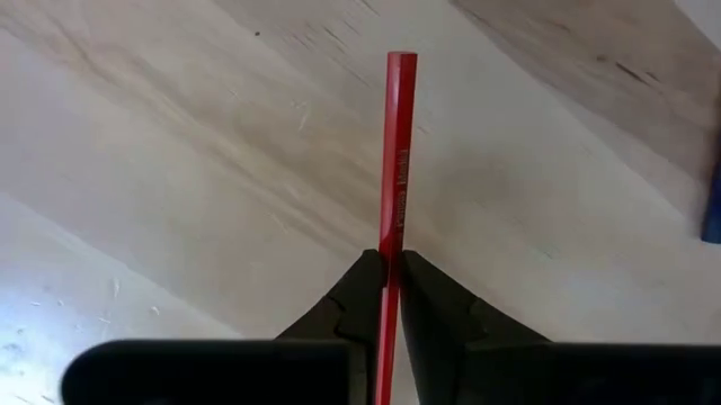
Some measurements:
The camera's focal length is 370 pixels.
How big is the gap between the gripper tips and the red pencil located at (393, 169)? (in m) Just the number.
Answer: 0.033
